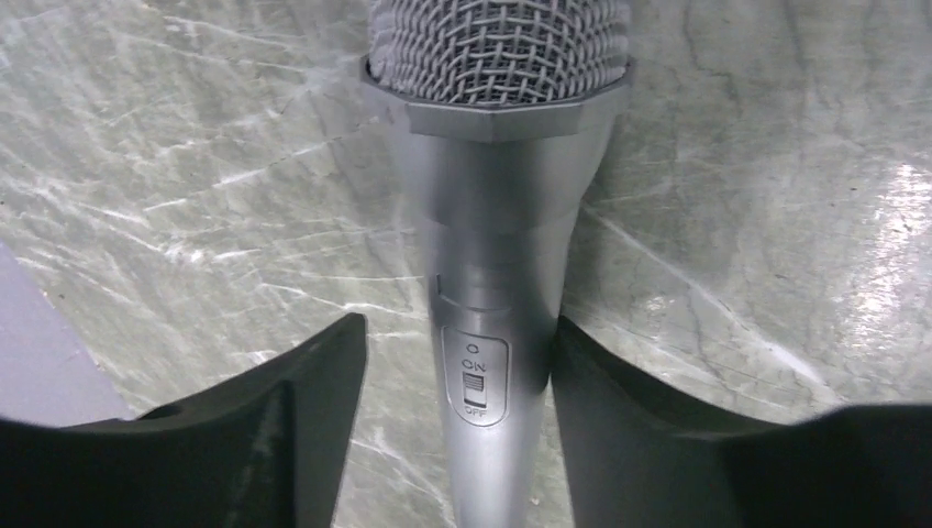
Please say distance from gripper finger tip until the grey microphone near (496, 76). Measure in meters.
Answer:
0.090 m
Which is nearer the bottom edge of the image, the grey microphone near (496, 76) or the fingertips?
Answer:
the fingertips
